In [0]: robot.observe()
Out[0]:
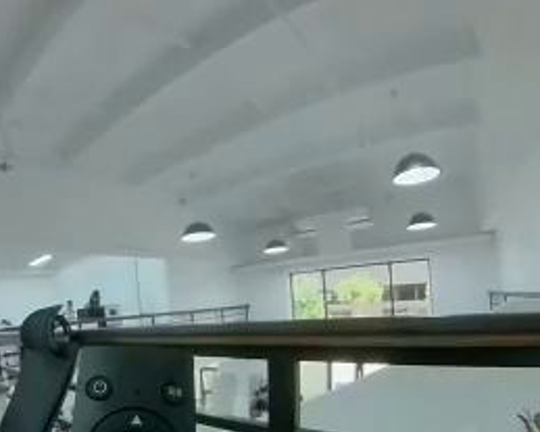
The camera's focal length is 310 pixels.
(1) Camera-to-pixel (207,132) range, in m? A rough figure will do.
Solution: 4.5 m
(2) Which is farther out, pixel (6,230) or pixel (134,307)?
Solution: Pixel (134,307)
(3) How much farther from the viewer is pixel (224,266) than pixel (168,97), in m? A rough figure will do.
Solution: 2.3 m
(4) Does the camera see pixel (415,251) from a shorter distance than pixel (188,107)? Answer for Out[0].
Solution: No
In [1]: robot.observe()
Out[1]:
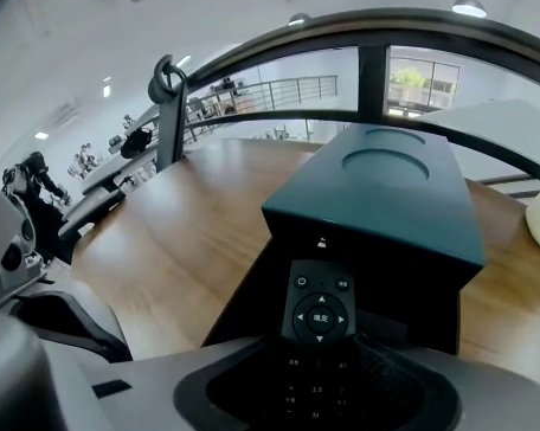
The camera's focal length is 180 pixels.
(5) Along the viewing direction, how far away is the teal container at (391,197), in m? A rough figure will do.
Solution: 0.1 m
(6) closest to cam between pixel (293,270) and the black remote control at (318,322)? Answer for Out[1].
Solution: The black remote control at (318,322)
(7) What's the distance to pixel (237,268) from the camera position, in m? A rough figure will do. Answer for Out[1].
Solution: 0.2 m
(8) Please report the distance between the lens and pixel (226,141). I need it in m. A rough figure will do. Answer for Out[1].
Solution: 0.6 m
